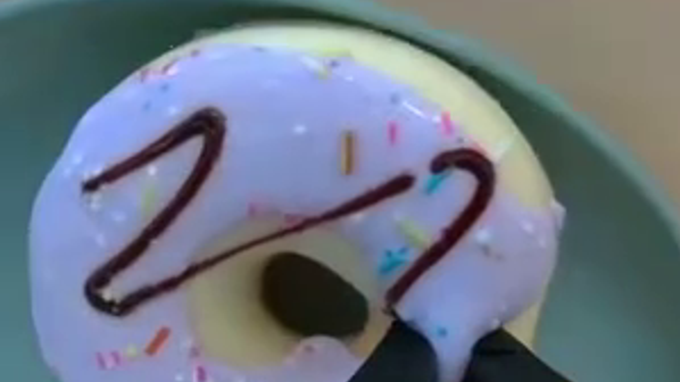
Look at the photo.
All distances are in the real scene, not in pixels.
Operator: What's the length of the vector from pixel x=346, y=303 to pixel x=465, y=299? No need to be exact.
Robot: I get 3 centimeters.
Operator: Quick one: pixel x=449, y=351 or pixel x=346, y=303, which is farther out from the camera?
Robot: The farther one is pixel x=346, y=303.
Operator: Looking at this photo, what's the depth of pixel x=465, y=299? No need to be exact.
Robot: It's roughly 10 centimeters from the lens.
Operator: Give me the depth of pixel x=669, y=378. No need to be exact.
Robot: It's 14 centimeters away.
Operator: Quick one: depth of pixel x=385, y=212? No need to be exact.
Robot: Depth: 10 centimeters.
